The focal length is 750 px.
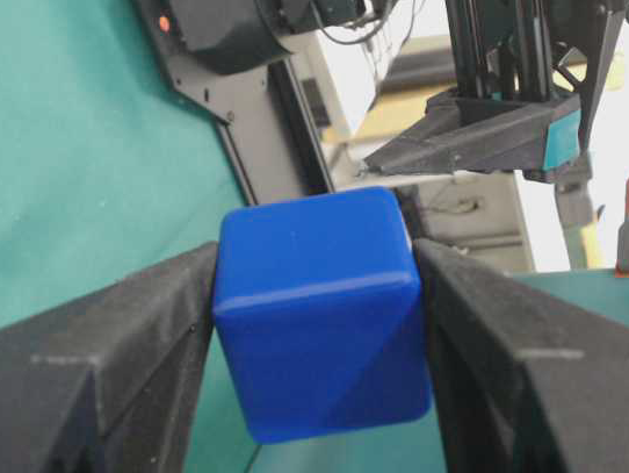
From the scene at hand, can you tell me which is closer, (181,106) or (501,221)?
(181,106)

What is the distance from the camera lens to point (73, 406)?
0.277 feet

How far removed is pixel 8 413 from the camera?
0.261 ft

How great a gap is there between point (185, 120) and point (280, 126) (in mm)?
154

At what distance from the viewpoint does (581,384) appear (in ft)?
0.27

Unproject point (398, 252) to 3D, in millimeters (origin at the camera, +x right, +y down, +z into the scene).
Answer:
(16, 3, 144)

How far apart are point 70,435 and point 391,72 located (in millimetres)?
1861

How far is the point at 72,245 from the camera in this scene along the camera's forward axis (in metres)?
0.50

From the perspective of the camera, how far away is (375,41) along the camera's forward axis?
1070mm

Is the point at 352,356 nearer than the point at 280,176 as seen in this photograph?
Yes

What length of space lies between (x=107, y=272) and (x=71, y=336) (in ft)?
1.46

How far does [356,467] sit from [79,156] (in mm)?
339

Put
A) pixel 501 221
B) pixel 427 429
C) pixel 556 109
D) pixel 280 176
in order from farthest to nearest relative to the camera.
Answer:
pixel 501 221
pixel 280 176
pixel 427 429
pixel 556 109

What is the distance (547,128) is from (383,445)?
40.4cm

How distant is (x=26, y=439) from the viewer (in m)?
0.08

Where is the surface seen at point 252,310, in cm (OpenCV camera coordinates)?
(-1.1, 1.4, 13.8)

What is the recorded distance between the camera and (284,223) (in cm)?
15.5

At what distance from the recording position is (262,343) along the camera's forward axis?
0.14 meters

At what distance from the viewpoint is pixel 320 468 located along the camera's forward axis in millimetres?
644

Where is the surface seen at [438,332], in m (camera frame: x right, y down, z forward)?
(0.022, 0.017, 0.136)

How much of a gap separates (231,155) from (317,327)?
0.53 metres

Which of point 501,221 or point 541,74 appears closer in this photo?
point 541,74

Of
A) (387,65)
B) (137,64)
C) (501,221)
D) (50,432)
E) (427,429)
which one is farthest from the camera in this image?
(501,221)
